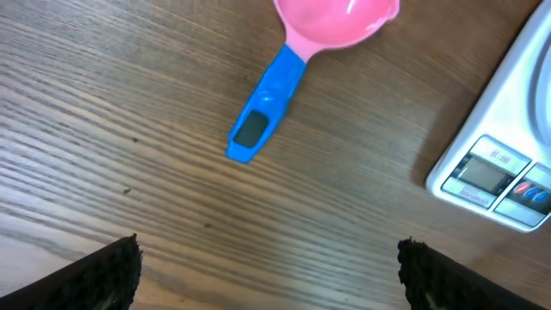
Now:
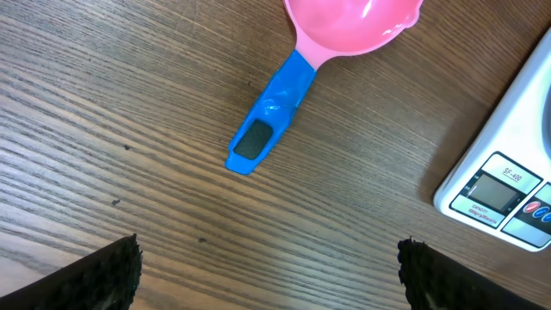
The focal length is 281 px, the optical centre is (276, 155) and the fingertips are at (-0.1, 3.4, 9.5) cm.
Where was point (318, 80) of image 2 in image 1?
[310, 72]
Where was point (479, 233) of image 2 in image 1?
[474, 215]
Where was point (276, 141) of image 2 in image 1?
[273, 130]
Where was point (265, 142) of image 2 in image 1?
[262, 131]
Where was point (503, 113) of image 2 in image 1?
[489, 97]
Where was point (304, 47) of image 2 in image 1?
[293, 42]
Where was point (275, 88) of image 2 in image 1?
[268, 80]
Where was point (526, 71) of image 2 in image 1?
[511, 57]
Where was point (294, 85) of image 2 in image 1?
[286, 77]
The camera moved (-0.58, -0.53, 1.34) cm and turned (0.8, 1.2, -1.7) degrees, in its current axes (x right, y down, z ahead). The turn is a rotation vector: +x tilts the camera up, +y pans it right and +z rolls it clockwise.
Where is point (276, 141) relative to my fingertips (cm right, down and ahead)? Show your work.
Match in image 1: (273, 130)
Lens distortion: small
Corrected for the turn = (273, 130) rotated by (-0.8, -1.2, 1.7) degrees = (268, 134)
Parallax in x = 268 − 276 = -8 px, too small to triangulate
Depth by eye ≈ 17.2 cm
Right of the camera = (x − centre x) × depth / focal length = (276 − 276) × 17.2 / 281 = 0.0 cm
Down from the camera = (y − centre y) × depth / focal length = (141 − 155) × 17.2 / 281 = -0.9 cm
Offset = (right, down, depth) − fingertips = (0.0, -0.9, 17.2) − (-0.1, 3.4, 9.5) = (0.1, -4.3, 7.7) cm
Between the fingers? no
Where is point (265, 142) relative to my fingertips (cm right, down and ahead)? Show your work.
Match in image 1: (262, 131)
Lens distortion: small
Corrected for the turn = (262, 131) rotated by (-0.8, -1.2, 1.7) degrees = (257, 134)
Parallax in x = 257 − 265 = -8 px, too small to triangulate
Depth by eye ≈ 16.9 cm
Right of the camera = (x − centre x) × depth / focal length = (265 − 276) × 16.9 / 281 = -0.7 cm
Down from the camera = (y − centre y) × depth / focal length = (142 − 155) × 16.9 / 281 = -0.8 cm
Offset = (right, down, depth) − fingertips = (-0.7, -0.8, 16.9) − (-0.1, 3.4, 9.5) = (-0.6, -4.2, 7.4) cm
Between the fingers? no
